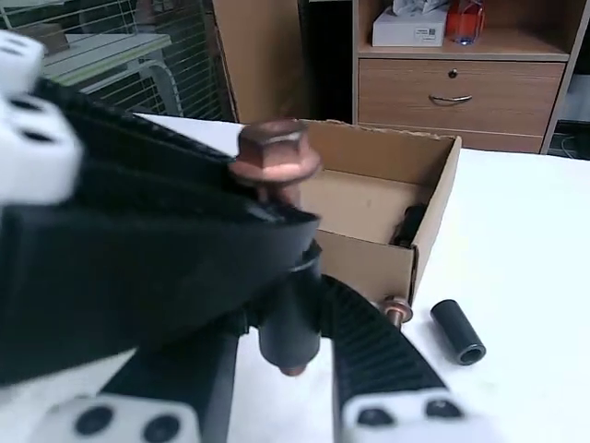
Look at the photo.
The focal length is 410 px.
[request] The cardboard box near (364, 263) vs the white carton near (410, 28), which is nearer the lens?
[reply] the cardboard box
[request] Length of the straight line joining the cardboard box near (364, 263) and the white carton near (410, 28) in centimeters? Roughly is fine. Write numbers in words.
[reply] one hundred two centimetres
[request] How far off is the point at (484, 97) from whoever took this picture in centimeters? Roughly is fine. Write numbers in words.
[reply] one hundred eight centimetres
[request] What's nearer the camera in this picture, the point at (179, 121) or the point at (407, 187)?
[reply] the point at (407, 187)
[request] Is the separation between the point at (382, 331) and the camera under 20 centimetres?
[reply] yes
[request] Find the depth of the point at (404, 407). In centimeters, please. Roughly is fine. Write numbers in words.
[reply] eight centimetres
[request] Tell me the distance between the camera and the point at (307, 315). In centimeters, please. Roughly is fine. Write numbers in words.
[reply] twelve centimetres
